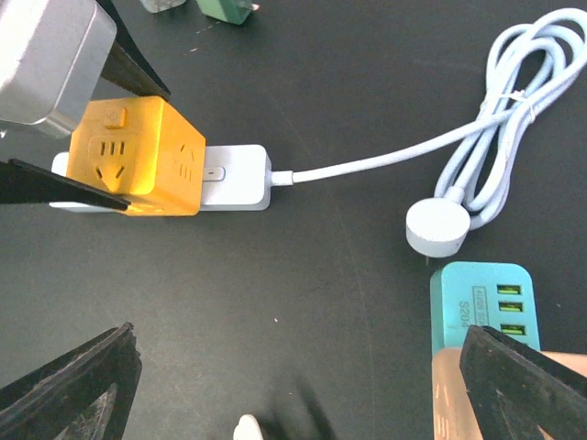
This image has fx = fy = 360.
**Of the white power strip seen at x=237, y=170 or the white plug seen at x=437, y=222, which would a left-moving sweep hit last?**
The white power strip.

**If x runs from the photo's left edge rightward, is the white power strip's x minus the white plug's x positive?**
No.

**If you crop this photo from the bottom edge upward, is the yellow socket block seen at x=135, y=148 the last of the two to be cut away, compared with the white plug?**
Yes.

